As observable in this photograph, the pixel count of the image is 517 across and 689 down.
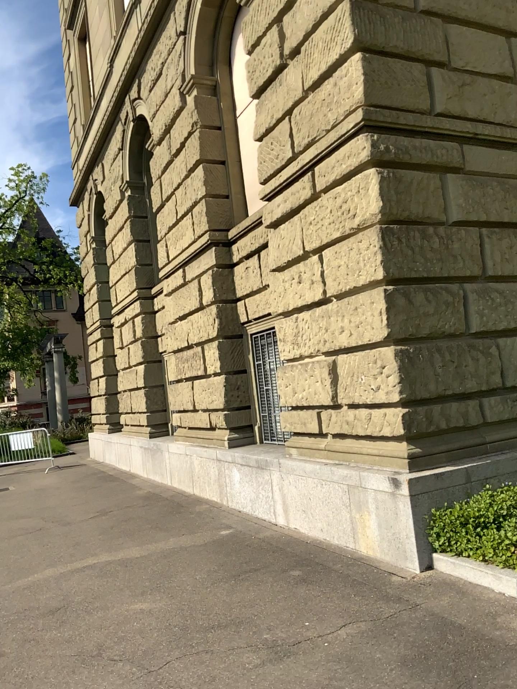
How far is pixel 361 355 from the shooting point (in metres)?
4.88

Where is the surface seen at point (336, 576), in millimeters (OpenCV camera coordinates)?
(610, 1841, 4398)

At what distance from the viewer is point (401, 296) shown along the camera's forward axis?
480 centimetres

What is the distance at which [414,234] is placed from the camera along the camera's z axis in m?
4.91

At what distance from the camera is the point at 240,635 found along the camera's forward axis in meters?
3.60

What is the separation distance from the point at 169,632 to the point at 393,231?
3.48m

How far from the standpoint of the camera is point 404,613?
362 cm

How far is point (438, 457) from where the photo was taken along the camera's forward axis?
4.67 meters

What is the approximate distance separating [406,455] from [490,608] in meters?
1.33

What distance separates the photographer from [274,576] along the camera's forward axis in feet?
14.8

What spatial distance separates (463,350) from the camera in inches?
191

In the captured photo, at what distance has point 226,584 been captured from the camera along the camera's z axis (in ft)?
14.5

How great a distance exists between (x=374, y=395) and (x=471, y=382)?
84 centimetres

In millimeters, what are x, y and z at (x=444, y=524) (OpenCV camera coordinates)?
(1421, 1428, 4340)

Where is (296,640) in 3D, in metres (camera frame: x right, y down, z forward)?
(0.23, 1.83, 3.44)
